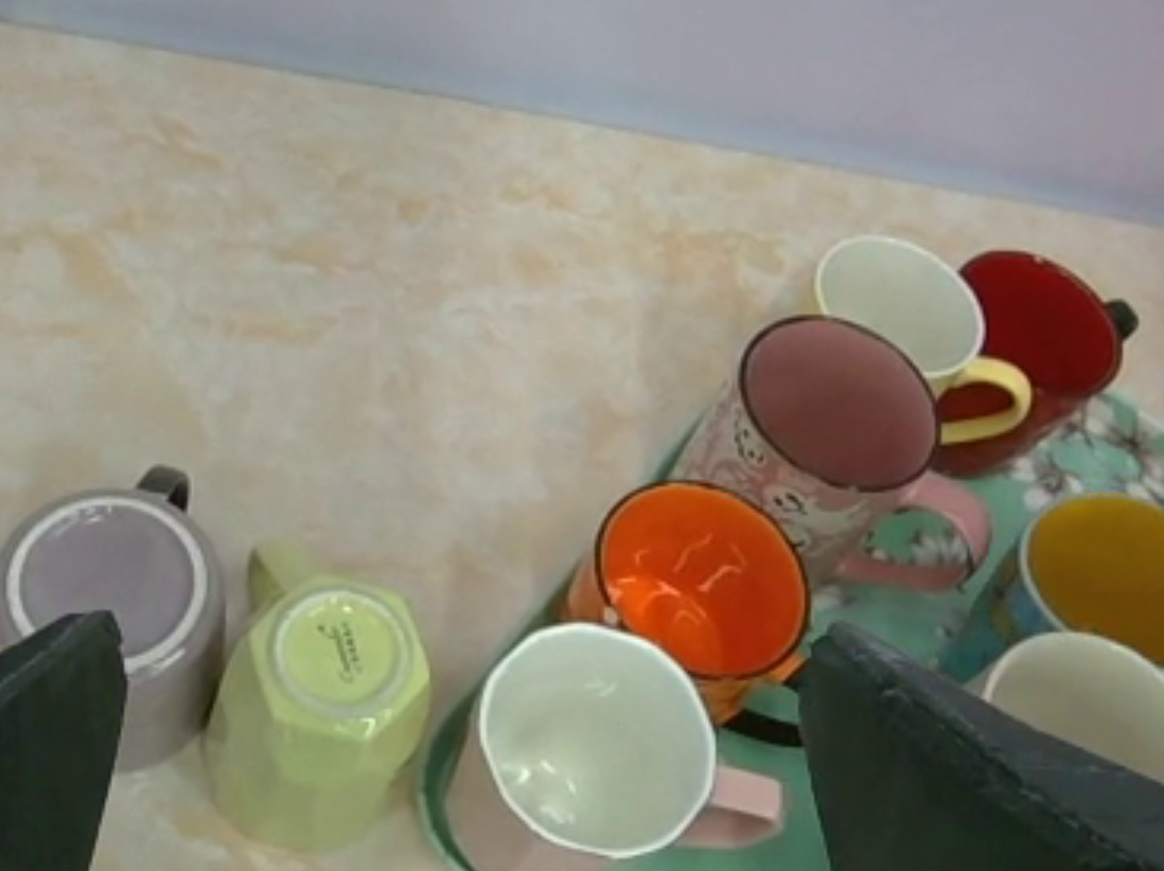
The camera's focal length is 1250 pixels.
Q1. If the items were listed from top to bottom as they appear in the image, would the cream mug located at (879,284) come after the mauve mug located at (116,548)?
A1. No

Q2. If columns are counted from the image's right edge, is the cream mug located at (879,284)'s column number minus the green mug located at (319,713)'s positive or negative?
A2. Negative

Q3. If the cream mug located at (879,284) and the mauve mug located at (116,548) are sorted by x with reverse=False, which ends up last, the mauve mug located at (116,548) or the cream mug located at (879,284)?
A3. The cream mug

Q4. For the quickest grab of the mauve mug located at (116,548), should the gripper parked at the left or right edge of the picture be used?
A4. Left

